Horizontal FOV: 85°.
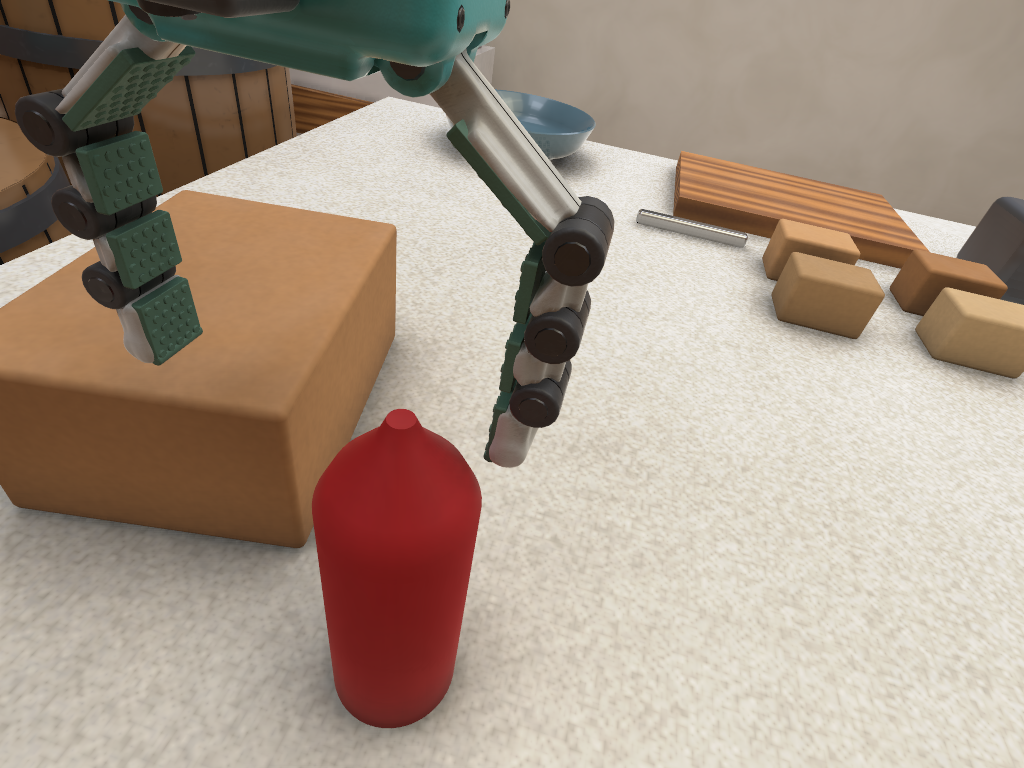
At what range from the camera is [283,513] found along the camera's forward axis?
25.2 centimetres

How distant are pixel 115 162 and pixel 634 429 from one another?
0.31 m

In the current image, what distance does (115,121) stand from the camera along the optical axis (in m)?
0.16

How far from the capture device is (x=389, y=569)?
14.9 cm

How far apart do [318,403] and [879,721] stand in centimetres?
28.8

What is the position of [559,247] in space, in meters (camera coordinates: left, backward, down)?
(-0.011, -0.129, -0.032)

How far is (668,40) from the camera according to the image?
3106mm

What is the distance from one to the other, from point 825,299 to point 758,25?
127.83 inches

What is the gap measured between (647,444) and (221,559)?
252 millimetres

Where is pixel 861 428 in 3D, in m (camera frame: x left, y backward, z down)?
(-0.259, -0.412, 0.033)

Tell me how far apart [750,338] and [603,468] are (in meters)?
0.23

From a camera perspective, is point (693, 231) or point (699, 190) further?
point (699, 190)

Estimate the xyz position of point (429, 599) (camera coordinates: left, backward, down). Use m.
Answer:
(0.024, -0.164, 0.064)

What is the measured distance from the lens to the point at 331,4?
0.322 ft

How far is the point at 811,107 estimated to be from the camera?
10.249ft

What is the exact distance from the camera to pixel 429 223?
58.2cm

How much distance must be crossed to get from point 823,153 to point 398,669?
3.85 m

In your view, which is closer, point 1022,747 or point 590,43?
point 1022,747

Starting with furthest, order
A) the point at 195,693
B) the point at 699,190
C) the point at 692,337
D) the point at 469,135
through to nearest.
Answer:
the point at 699,190 → the point at 692,337 → the point at 195,693 → the point at 469,135

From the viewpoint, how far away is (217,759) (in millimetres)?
202

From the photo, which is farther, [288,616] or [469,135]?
[288,616]

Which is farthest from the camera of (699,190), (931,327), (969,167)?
(969,167)

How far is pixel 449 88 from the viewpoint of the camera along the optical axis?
0.400ft
